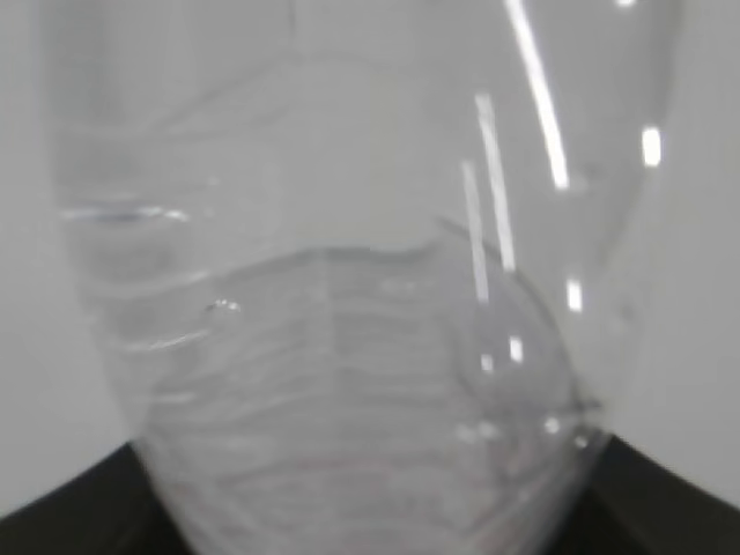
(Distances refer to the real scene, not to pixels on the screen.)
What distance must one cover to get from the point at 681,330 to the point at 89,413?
326 mm

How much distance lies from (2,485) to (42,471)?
0.090ft

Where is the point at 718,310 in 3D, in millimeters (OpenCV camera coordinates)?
(153, 24, 252)

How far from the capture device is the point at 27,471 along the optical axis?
13.62 inches

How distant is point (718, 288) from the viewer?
0.254 metres

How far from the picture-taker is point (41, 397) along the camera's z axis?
347 millimetres

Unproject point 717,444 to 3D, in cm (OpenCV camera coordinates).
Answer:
(14.8, 8.1, 24.5)

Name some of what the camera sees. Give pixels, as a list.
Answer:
- clear bottle (346, 290)

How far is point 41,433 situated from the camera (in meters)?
0.346

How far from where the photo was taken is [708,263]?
0.258 m

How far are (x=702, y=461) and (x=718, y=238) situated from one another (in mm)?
99

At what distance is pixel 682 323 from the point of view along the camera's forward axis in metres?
0.257

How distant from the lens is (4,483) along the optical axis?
34.8 centimetres

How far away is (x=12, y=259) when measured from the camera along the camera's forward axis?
14.01 inches

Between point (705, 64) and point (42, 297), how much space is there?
1.285ft
